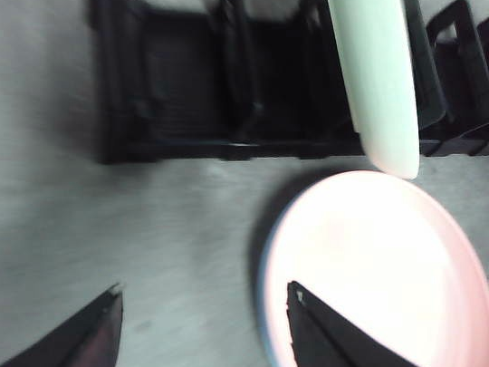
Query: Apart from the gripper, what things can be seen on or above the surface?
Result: Pink dish, black rack, pale green object
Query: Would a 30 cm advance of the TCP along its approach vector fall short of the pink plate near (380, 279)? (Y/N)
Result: N
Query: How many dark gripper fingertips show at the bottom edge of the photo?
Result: Two
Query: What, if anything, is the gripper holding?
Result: The gripper isn't holding anything.
